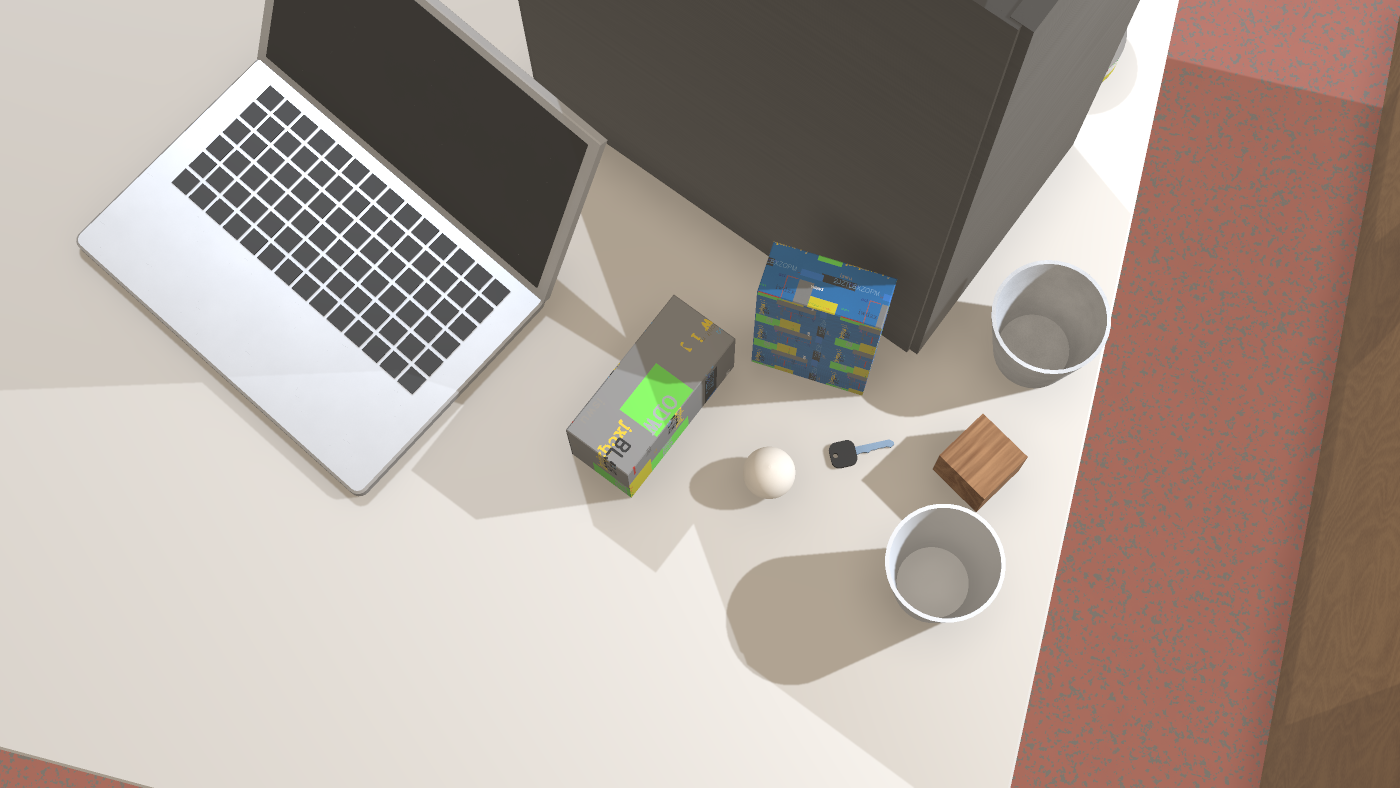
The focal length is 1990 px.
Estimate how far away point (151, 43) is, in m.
1.620
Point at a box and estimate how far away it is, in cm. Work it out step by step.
Location: (652, 395)
Edge pixels: (594, 469), (709, 321)
Size in the image = √((709 - 594)² + (469 - 321)²) = 187 px
Actual size ≈ 14.0 cm
Depth = focal length × actual size / size in the image = 1990 × 14.0 / 187 = 149.0 cm
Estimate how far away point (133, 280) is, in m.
1.553
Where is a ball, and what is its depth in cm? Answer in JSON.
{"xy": [769, 472], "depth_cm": 148.3}
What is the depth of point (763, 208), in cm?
148.1
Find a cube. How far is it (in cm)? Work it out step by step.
Location: (979, 462)
Edge pixels: (953, 489), (1005, 436)
Size in the image = √((1005 - 953)² + (489 - 436)²) = 74 px
Actual size ≈ 5.5 cm
Depth = focal length × actual size / size in the image = 1990 × 5.5 / 74 = 147.9 cm
